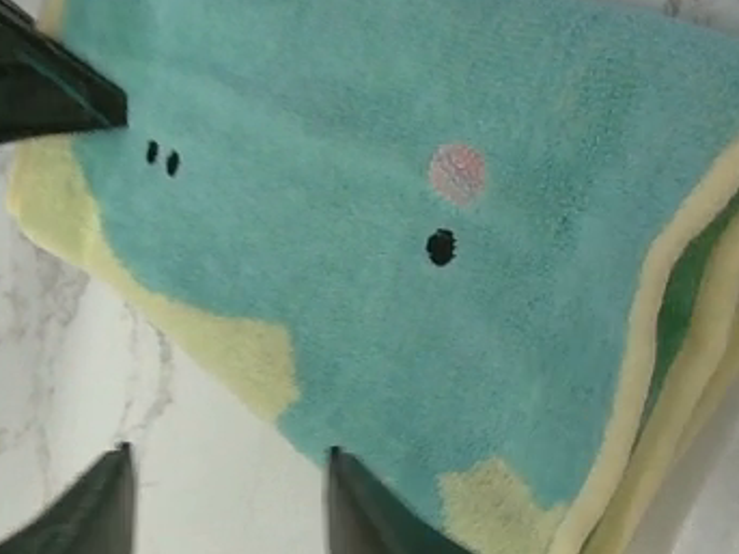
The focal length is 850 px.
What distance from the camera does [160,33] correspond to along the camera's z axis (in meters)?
0.284

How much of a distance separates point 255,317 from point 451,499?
3.29 inches

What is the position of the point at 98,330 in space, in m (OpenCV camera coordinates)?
(-0.112, 0.022, 0.338)

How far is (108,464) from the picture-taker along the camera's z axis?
0.127m

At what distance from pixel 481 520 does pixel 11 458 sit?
0.931ft

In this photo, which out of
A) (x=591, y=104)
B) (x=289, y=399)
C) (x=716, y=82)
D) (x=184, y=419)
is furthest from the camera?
(x=184, y=419)

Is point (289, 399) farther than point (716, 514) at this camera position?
Yes

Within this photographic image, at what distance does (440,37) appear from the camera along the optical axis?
20.8 centimetres

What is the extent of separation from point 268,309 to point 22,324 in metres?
0.193

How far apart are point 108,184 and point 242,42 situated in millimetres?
82

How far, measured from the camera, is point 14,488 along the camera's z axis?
0.389 m

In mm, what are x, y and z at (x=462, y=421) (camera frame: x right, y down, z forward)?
(21, 34, 201)

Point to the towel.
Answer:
(416, 287)

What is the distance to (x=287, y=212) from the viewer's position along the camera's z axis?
244mm

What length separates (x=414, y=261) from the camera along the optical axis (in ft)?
0.701

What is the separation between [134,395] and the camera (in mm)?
318

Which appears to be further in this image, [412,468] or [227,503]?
[227,503]

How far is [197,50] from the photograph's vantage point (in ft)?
0.892
